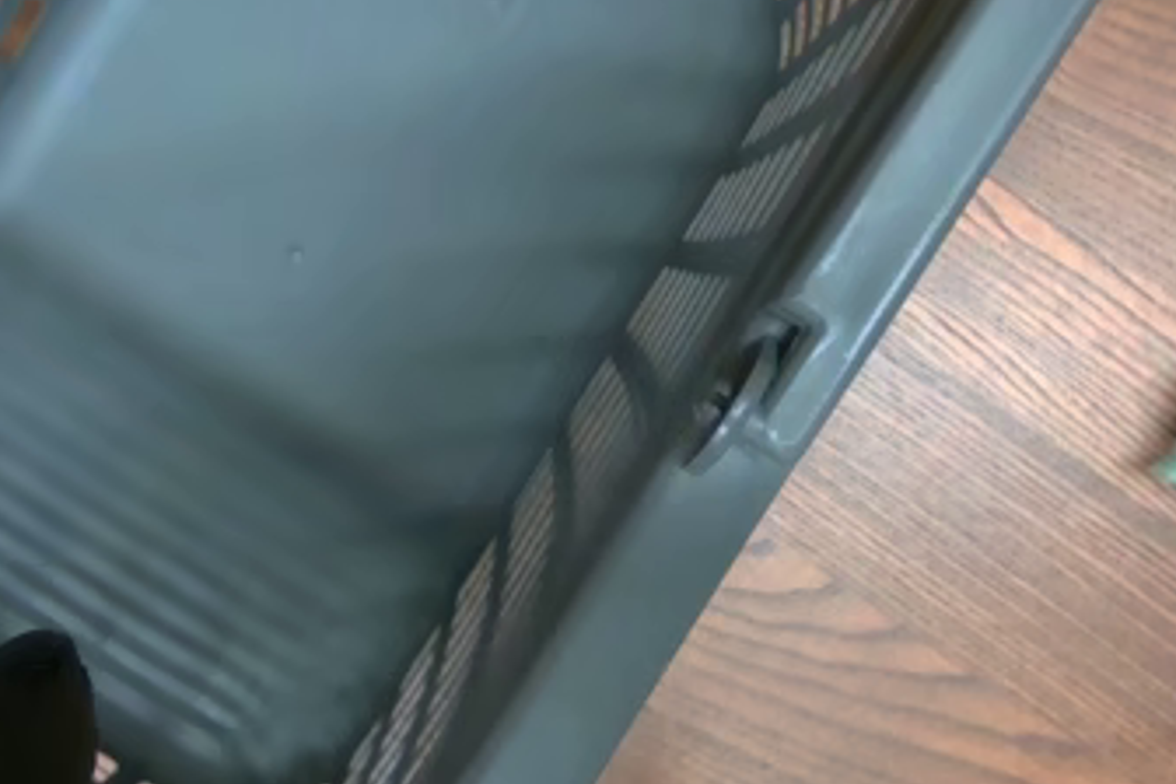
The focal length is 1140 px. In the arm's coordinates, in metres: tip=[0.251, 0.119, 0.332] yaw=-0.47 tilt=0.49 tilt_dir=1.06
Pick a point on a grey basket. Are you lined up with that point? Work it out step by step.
Grey basket: at (495, 1)
Going straight down, the gripper lands at: (655, 547)
Error right in the picture ≈ -0.058 m
Error up in the picture ≈ 0.152 m
Picture right, in the arm's axes = (cos(yaw), sin(yaw)) = (cos(-0.47), sin(-0.47)) = (0.892, -0.453)
Picture up, in the arm's axes = (-sin(yaw), cos(yaw)) = (0.453, 0.892)
Move = error right × picture right + error up × picture up = -0.058 × (0.892, -0.453) + 0.152 × (0.453, 0.892) = (0.017, 0.162) m
New position = tip + move = (0.251, 0.119) + (0.017, 0.162) = (0.268, 0.281) m
Length of the move = √(0.017² + 0.162²) = 0.163 m
Lined up (within 0.02 m)? 0.163 ≥ 0.02, so no
